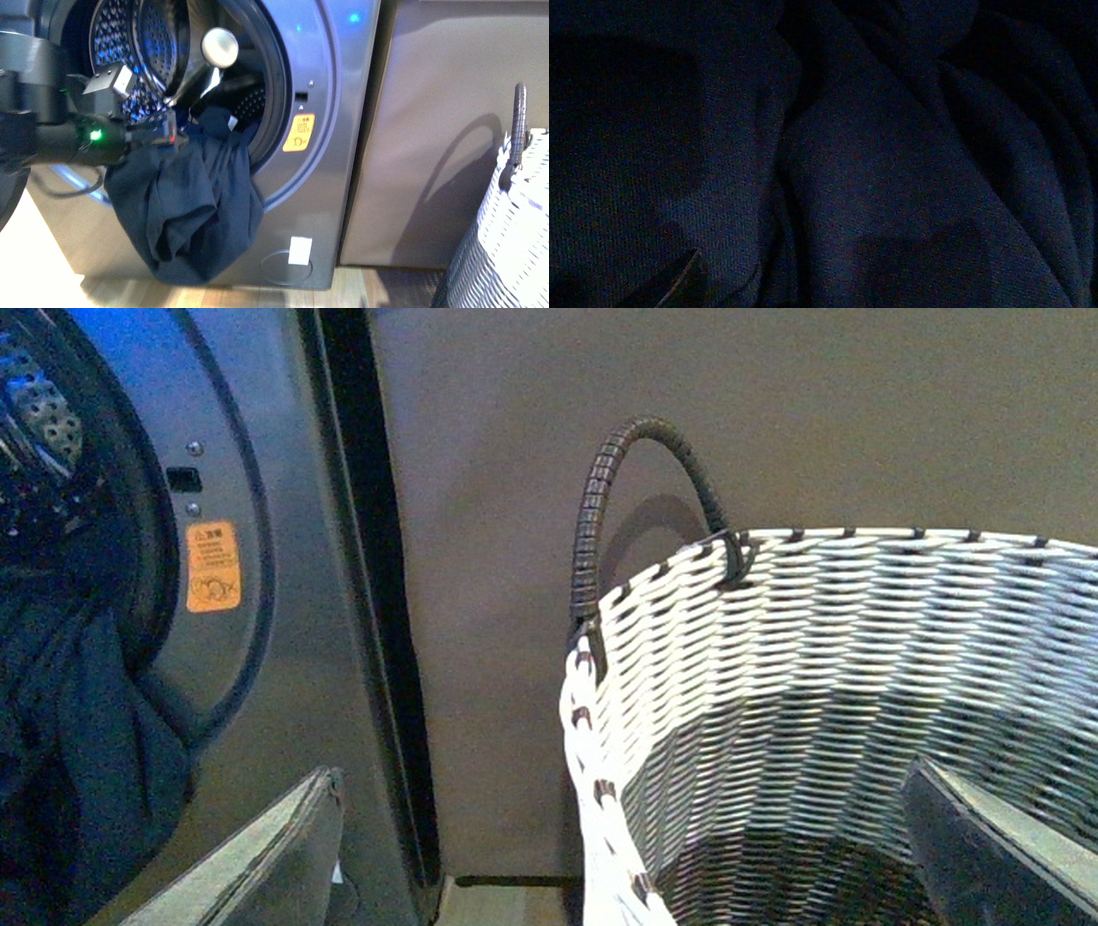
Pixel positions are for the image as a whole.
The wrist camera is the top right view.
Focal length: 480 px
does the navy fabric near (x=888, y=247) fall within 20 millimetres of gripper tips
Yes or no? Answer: no
